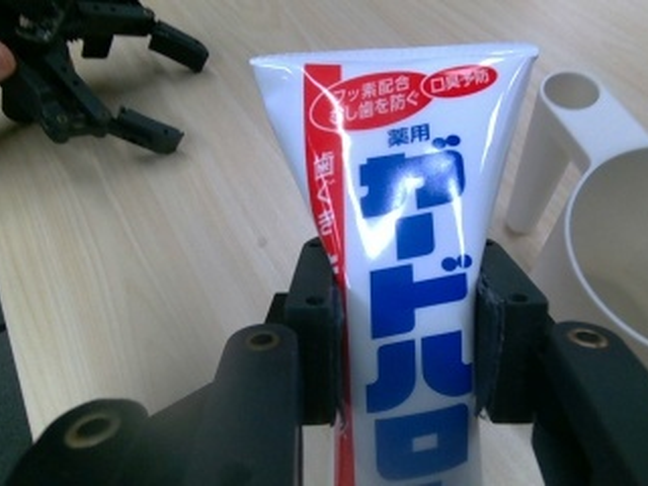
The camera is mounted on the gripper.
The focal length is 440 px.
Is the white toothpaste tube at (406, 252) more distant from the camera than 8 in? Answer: no
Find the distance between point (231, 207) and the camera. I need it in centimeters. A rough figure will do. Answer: about 29 cm
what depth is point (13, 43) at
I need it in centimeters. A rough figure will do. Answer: about 27 cm
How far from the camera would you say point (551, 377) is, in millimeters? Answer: about 67 mm
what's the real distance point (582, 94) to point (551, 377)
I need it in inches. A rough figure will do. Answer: about 5 in
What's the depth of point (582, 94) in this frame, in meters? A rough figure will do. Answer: about 0.16 m
